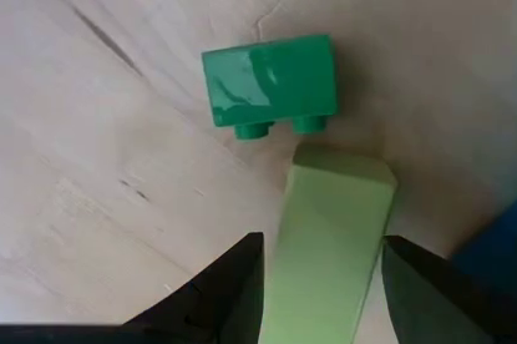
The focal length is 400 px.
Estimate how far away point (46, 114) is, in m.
0.141
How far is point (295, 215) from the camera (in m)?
0.113
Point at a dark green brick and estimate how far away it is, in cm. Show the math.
Pixel: (267, 82)
Edge pixels: (210, 98), (335, 80)
Span in the image = sqrt((335 - 210)^2 + (98 - 80)^2) = 126 px
Real span ≈ 3.2 cm
Depth = focal length * real span / span in the image = 400 * 3.2 / 126 = 10.2 cm
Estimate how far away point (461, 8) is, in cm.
11.9
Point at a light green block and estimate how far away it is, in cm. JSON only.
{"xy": [329, 248], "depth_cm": 11.5}
